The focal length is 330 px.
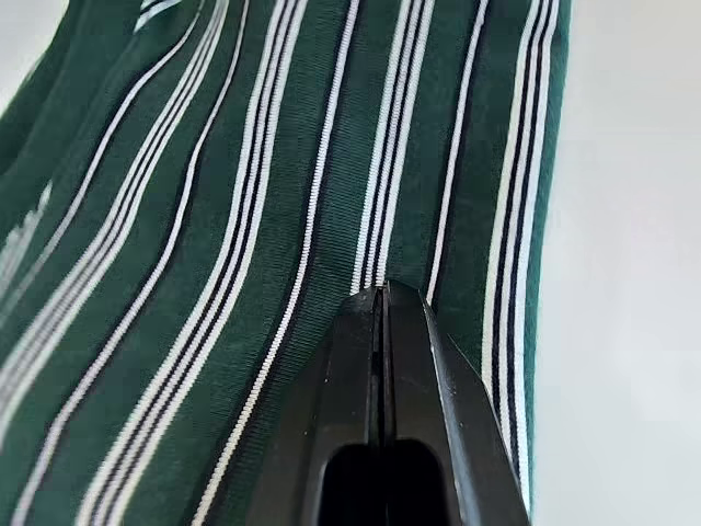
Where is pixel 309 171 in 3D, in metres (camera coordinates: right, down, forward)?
(-0.017, -0.037, 0.110)

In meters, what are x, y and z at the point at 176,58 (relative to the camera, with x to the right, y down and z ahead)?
(-0.078, -0.094, 0.139)

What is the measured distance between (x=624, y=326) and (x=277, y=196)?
108 millimetres

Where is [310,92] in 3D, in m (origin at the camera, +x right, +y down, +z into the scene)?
(-0.018, -0.065, 0.115)

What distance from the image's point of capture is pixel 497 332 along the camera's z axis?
0.292 feet

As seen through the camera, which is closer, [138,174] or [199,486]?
[199,486]

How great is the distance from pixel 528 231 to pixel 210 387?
3.99 inches

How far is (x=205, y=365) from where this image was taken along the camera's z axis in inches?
3.81

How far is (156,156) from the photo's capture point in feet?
0.421

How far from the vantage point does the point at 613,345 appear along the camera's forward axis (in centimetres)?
8.7

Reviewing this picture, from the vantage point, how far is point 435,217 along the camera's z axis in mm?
102

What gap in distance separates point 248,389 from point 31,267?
0.097m

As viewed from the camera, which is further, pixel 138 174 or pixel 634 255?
pixel 138 174

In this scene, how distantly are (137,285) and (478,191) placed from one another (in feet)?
0.375

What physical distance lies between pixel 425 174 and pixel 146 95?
12.4cm

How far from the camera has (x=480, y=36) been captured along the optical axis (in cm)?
10.7

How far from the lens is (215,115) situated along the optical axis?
0.126 metres

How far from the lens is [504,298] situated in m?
0.092

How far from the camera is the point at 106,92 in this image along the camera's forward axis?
14.2 centimetres

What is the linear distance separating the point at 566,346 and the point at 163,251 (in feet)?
0.417
